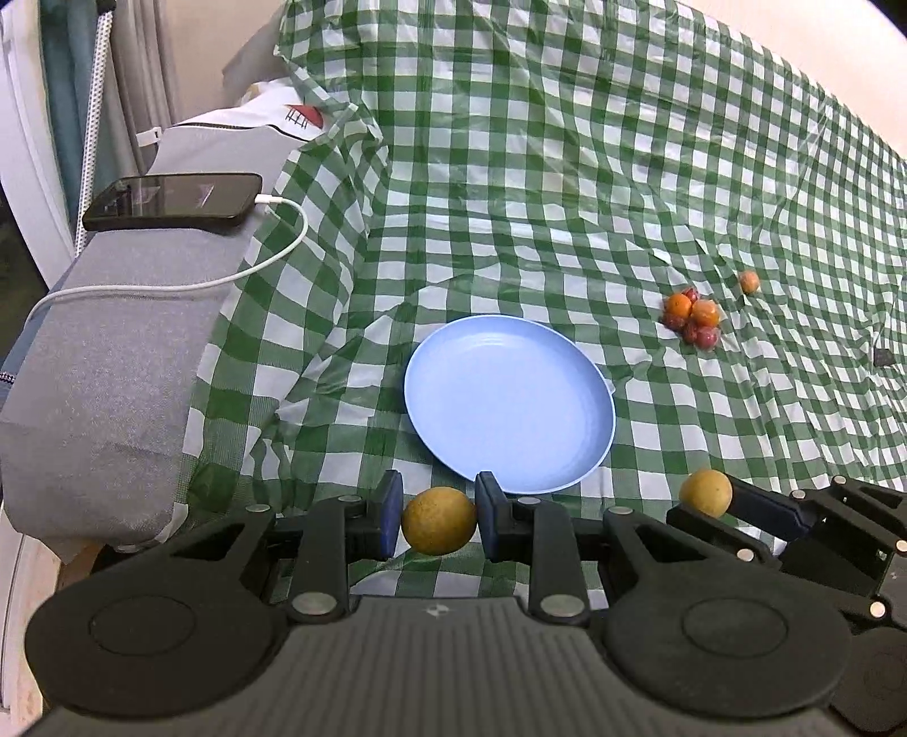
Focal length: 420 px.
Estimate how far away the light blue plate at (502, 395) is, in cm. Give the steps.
Physical size ≈ 19.9 cm
Edge pixels: (407, 368), (613, 438)
Size in pixels = √((613 − 407)² + (438 − 368)²) = 218 px
Distance = focal length × physical size / size in pixels = 420 × 19.9 / 218 = 38.3 cm
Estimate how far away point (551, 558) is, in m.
0.074
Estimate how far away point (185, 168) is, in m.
0.335
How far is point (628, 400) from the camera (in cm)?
41.7
